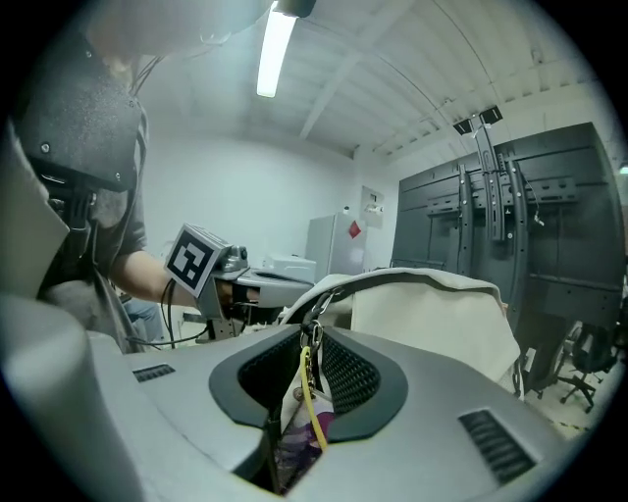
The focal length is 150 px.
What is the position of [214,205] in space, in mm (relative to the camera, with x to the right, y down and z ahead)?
(-1255, -575, 1618)

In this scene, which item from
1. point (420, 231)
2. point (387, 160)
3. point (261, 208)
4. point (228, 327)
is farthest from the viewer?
point (387, 160)

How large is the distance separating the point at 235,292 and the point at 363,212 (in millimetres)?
2293

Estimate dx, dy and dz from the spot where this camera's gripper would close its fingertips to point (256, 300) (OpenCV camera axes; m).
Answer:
(-0.064, 0.008, 0.065)

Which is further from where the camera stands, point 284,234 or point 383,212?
point 383,212

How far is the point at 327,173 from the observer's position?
2123mm

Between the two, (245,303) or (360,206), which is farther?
(360,206)

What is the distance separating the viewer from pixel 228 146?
1.603 m

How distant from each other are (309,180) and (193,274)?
7.095 ft

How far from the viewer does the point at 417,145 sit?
68.46 inches

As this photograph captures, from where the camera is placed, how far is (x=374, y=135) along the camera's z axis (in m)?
1.898

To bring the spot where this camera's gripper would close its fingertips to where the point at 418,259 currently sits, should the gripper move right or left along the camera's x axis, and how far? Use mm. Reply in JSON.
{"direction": "right", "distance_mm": 616}

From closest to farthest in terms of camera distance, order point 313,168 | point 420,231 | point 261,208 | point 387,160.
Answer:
point 420,231, point 261,208, point 313,168, point 387,160

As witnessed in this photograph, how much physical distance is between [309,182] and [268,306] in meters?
2.139

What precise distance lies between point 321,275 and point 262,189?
4.386 feet

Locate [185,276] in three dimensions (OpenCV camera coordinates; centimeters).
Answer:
(-14.7, 2.9, 13.8)

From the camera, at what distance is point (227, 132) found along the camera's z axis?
157.1cm

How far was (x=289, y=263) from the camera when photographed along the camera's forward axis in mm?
960

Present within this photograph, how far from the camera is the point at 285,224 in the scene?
76.57 inches

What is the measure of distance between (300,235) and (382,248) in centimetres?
136.1

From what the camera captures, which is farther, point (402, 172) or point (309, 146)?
point (402, 172)

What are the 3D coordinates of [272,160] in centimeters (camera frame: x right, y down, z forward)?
(-58.3, -126.3, 183.3)

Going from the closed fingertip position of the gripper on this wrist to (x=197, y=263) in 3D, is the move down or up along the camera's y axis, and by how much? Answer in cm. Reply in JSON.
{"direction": "up", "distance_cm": 3.9}

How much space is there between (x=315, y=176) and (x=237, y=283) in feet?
7.263

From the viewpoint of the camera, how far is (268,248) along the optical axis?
1.887 m

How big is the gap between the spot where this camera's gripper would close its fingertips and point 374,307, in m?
0.066

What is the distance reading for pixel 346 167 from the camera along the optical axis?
7.368 feet
